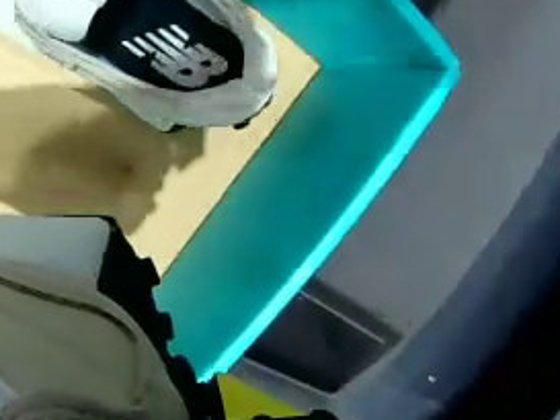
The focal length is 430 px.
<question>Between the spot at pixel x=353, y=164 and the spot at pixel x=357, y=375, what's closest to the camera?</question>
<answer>The spot at pixel x=353, y=164</answer>
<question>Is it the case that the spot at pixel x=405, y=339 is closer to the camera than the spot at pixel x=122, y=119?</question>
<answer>No</answer>
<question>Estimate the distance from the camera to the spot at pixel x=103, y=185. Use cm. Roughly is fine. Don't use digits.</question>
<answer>Twenty-nine centimetres</answer>
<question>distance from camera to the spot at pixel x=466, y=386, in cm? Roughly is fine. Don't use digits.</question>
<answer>One hundred ninety-seven centimetres</answer>
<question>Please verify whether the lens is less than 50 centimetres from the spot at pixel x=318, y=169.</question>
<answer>Yes</answer>
